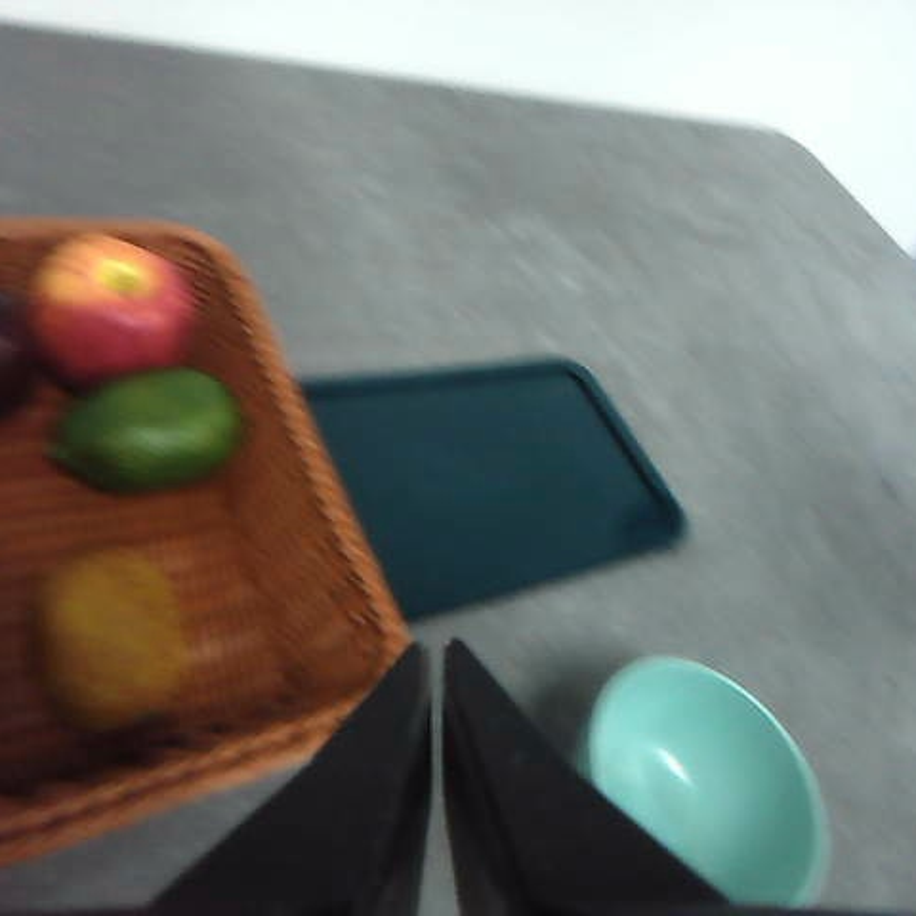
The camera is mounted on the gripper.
How far forward is the dark tray at 497,478, measured from the fingertips along where the gripper points, in metres? -> 0.387 m ahead.
Please report the distance between the lens and the green fruit at 153,430. Report lengths in metres. -> Approximately 0.386 m.
Report the horizontal and vertical correction that brings the gripper in line with the mint-green bowl at 684,749. Report lengths in metres. -> That's 0.124 m to the right and 0.222 m down.
Tell me whether the jaws would still fall short of the mint-green bowl at 684,749 once pushed 0.1 m along their axis. -> Yes
how far left or right do the fingers have to go to be in line with the green fruit at 153,430
Report lengths in metres. -> 0.128 m to the left to line up with the green fruit at 153,430.
